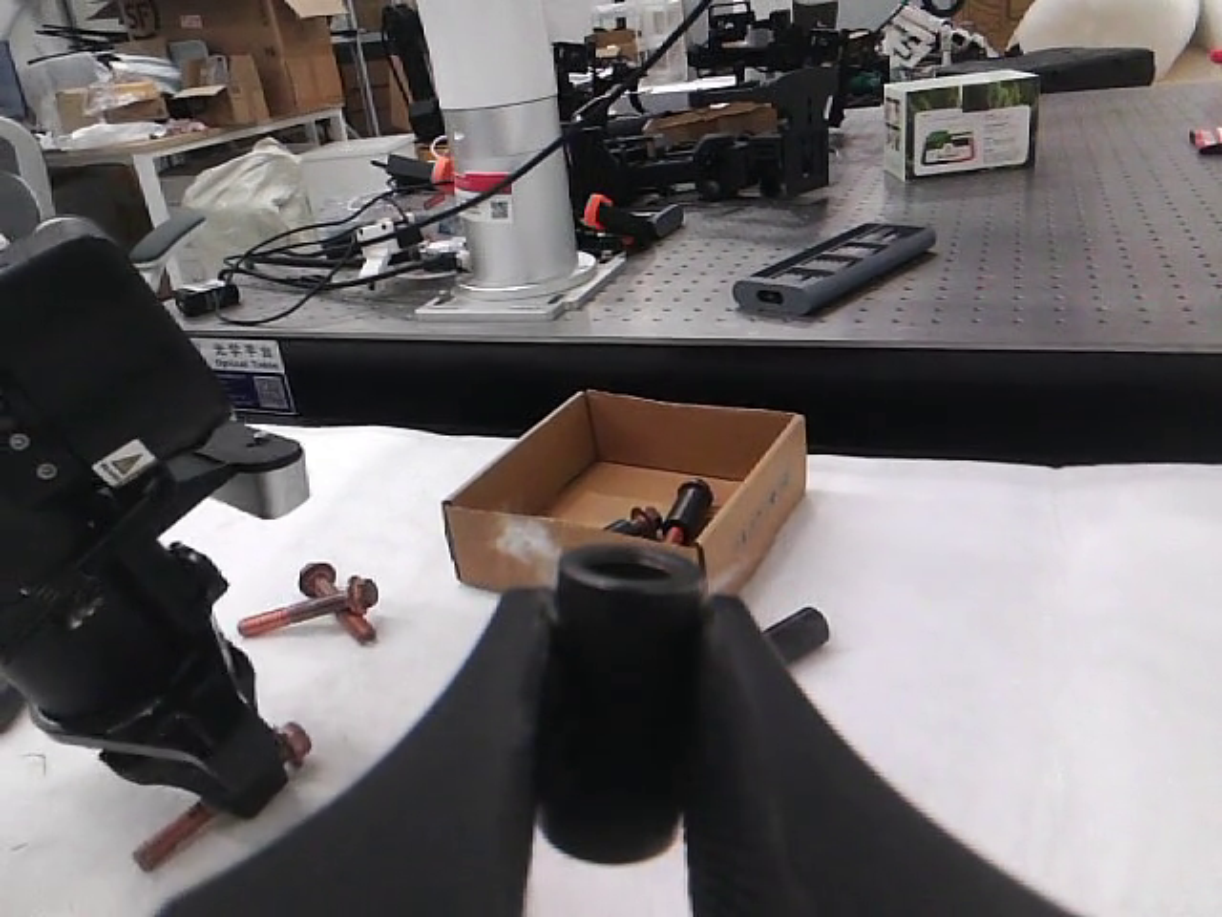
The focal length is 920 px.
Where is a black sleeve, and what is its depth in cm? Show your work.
Location: (623, 736)
Endpoints: (603, 864), (636, 539)
Size in the image = sqrt((636 - 603)^2 + (864 - 539)^2) = 327 px
Physical size: about 3.8 cm
Distance from the camera = focal length * physical size / size in the image = 920 * 3.8 / 327 = 10.7 cm
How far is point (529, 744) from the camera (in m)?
0.082
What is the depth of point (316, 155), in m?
3.679
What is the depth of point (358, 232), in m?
0.851
